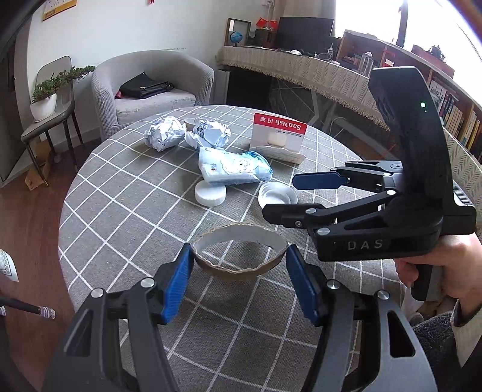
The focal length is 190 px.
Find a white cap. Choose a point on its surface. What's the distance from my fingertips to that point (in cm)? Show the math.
Where the fingertips would meet: pixel (239, 248), depth ≈ 13.1 cm
White cap: pixel (208, 196), depth ≈ 17.3 cm
Forward = object depth − fingertip depth = 17.3 − 13.1 = 4.2 cm
Right of the fingertips ≈ -2.9 cm
Down from the fingertips ≈ -3.8 cm
Distance = √(forward² + right² + down²) = √(4.2² + (-2.9)² + (-3.8)²) = 6.4 cm
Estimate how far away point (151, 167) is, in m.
0.206
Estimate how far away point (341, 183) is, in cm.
16.6
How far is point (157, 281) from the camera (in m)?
0.075
